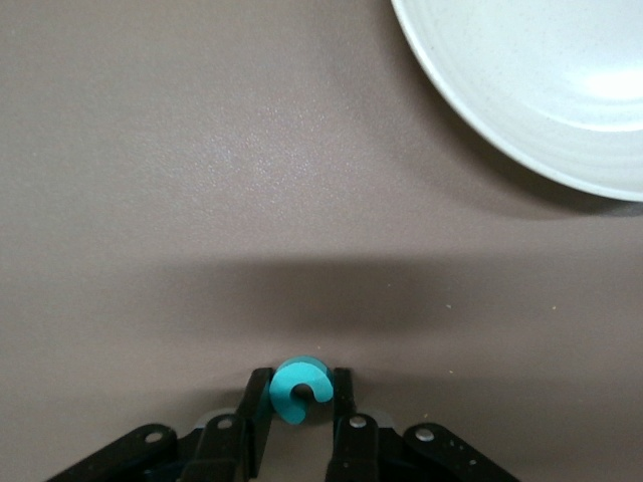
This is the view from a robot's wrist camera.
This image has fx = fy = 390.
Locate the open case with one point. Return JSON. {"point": null}
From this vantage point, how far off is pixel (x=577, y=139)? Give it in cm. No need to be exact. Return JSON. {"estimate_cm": 15}
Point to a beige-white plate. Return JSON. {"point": [543, 90]}
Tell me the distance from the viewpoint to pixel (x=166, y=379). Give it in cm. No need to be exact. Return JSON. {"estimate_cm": 16}
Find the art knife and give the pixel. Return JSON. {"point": null}
